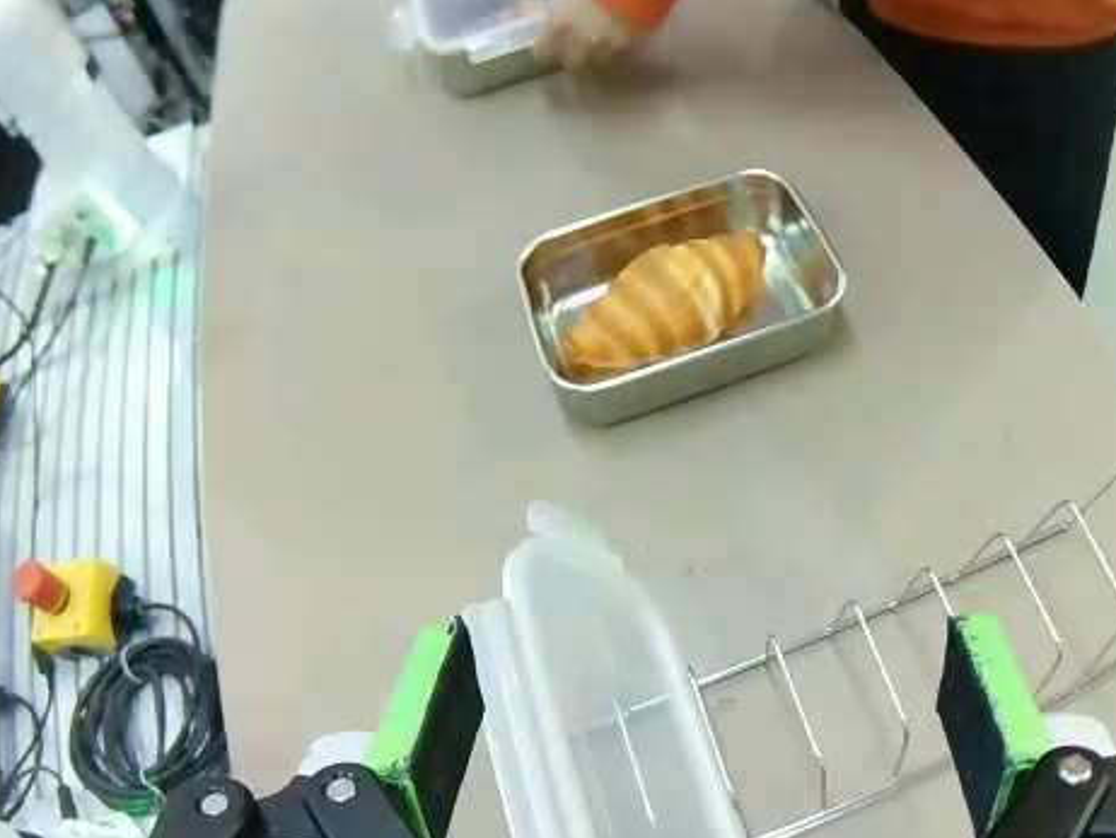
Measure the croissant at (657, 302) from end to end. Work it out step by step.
Real size ≈ 12.8 cm
Endpoints: (566, 335), (762, 266)
Size in pixels = √((762 − 566)² + (335 − 266)²) = 208 px
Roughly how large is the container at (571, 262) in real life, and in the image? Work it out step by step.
Real size ≈ 19.5 cm
Endpoints: (537, 342), (830, 244)
Size in pixels = √((830 − 537)² + (342 − 244)²) = 309 px
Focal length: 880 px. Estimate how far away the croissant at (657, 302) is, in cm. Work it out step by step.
Distance = focal length × real size / size in pixels = 880 × 12.8 / 208 = 54.2 cm
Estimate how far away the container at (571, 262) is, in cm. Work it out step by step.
Distance = focal length × real size / size in pixels = 880 × 19.5 / 309 = 55.5 cm
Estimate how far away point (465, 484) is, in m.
0.526
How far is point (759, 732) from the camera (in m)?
0.401
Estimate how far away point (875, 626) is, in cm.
41.6
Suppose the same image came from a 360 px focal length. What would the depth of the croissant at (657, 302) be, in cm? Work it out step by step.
Distance = focal length × real size / size in pixels = 360 × 12.8 / 208 = 22.2 cm
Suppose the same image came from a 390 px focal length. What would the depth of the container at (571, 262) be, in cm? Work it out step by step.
Distance = focal length × real size / size in pixels = 390 × 19.5 / 309 = 24.6 cm
